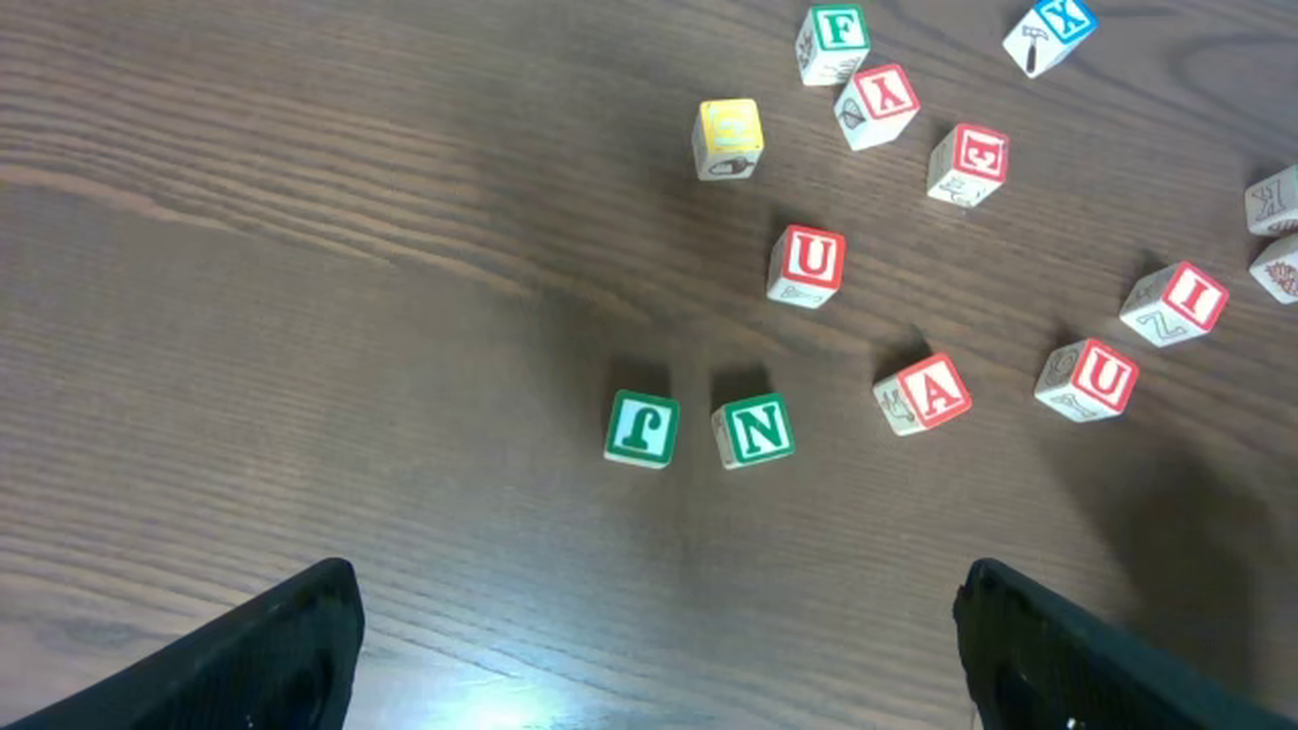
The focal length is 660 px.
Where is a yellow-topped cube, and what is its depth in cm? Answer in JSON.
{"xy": [727, 138], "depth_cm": 34.2}
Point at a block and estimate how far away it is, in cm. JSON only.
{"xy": [1179, 297], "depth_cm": 34.4}
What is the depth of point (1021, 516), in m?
0.342
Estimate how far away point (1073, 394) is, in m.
0.332
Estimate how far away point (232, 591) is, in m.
0.299
